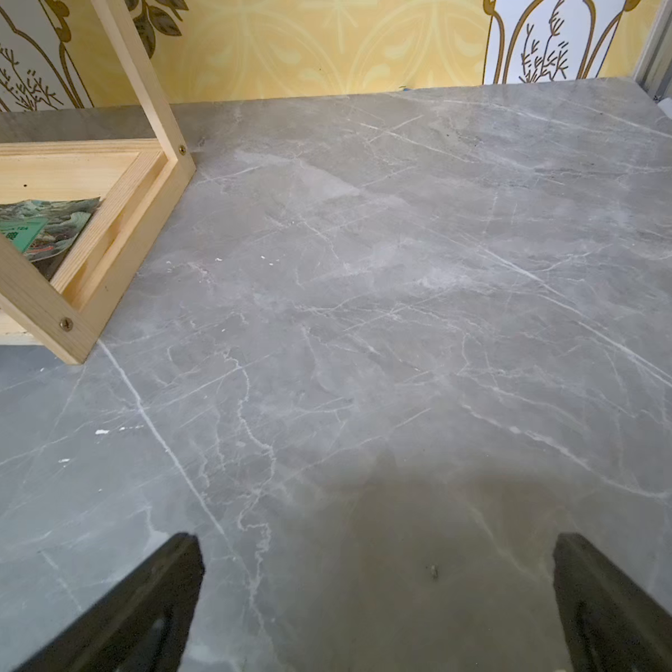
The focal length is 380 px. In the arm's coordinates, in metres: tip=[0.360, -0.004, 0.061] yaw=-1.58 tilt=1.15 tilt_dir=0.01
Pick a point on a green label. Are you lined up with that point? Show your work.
Green label: at (20, 232)
Where the gripper would land if it went straight down: (378, 590)
Offset right in the image: about -0.217 m
Offset up in the image: about 0.169 m
Image right, in the arm's axes = (cos(yaw), sin(yaw)) = (cos(-1.58), sin(-1.58)) = (-0.009, -1.000)
Image up, in the arm's axes = (-sin(yaw), cos(yaw)) = (1.000, -0.009)
Move = offset right * image right + offset up * image up = -0.217 * (-0.009, -1.000) + 0.169 * (1.000, -0.009) = (0.171, 0.215) m
Goal = tip + move = (0.360, -0.004) + (0.171, 0.215) = (0.531, 0.211) m
Distance to move = sqrt(0.171^2 + 0.215^2) = 0.275 m
Lined up (within 0.02 m)? 0.275 >= 0.02, so no
